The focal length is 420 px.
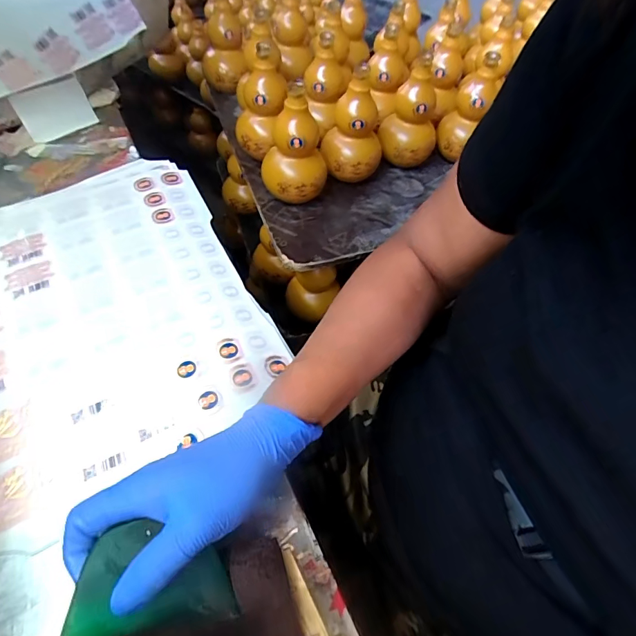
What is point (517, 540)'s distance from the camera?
0.264 metres

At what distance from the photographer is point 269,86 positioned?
0.654 metres

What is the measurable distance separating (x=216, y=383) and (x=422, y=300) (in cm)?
19.1

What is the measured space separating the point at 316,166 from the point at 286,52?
1.367 ft

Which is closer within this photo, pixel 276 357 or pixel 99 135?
pixel 276 357

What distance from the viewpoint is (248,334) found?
1.333 ft

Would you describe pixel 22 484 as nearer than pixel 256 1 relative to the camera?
Yes

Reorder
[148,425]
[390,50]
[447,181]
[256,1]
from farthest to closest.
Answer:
[256,1] → [390,50] → [148,425] → [447,181]

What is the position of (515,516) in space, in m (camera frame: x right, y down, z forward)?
(0.126, 0.126, 0.268)

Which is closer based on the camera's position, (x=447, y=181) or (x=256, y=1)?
(x=447, y=181)

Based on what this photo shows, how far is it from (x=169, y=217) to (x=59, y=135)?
278mm

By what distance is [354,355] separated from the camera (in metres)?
0.311

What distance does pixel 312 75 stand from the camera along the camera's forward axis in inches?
28.09

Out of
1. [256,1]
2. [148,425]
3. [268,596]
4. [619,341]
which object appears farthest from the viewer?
[256,1]

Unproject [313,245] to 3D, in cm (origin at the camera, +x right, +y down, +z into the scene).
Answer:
(-0.7, -10.9, 63.5)

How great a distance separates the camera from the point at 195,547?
0.734 feet

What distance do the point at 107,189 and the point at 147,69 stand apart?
935mm

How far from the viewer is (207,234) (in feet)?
1.608

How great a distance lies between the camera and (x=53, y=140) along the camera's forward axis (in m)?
0.586

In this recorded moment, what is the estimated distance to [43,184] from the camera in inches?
21.02

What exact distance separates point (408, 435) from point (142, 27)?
2.113 ft

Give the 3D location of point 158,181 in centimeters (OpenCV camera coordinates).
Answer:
(-20.4, -17.4, 53.6)

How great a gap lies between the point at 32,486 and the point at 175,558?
18.2 cm
